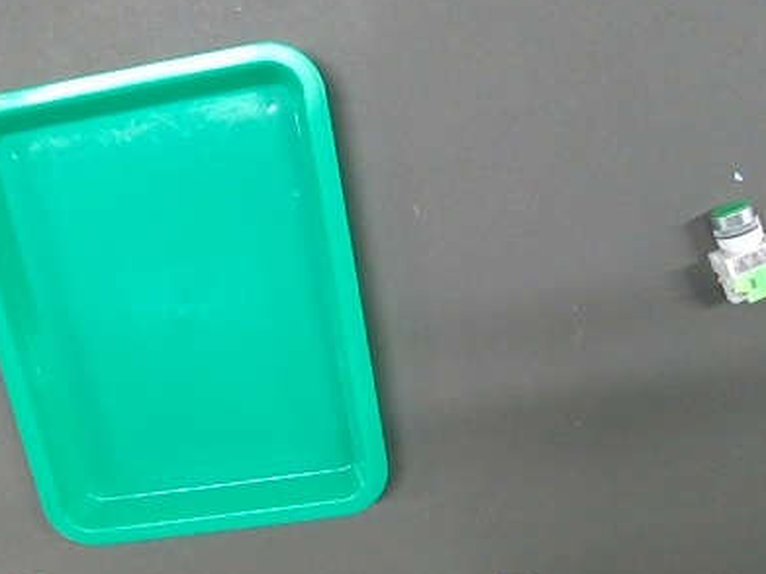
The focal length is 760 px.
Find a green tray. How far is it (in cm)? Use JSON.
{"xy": [151, 212], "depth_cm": 53.7}
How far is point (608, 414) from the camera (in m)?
0.554
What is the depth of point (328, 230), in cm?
50.1
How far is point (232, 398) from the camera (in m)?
0.570
